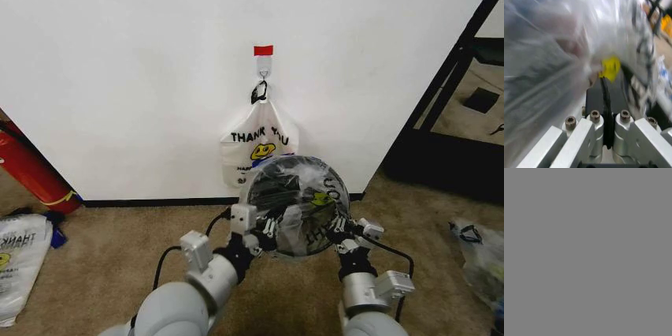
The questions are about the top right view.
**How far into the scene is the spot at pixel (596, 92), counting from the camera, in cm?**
11.6 cm

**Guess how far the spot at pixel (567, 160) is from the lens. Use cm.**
5.8 cm

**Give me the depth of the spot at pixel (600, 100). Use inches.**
4.2 in

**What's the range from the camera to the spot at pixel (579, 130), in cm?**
7.3 cm

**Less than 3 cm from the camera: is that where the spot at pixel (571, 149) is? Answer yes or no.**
No

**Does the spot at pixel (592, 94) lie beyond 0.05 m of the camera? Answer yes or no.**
Yes

